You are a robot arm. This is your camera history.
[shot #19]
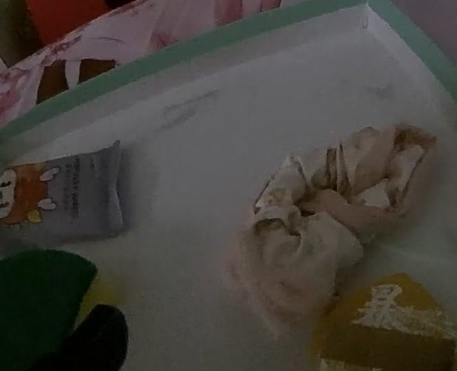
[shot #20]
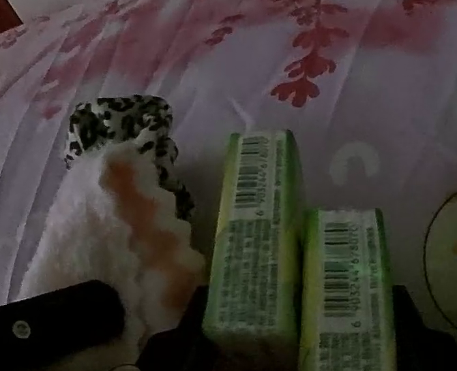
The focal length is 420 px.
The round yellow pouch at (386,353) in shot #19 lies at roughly 123 mm from the camera.
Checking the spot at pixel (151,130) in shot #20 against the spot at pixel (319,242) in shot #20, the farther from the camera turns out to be the spot at pixel (151,130) in shot #20.
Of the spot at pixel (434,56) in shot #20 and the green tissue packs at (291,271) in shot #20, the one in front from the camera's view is the green tissue packs at (291,271) in shot #20.
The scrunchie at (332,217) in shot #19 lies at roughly 144 mm from the camera.
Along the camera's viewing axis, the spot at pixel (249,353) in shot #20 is 103 mm out.
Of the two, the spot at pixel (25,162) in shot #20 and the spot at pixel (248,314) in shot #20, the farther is the spot at pixel (25,162) in shot #20.
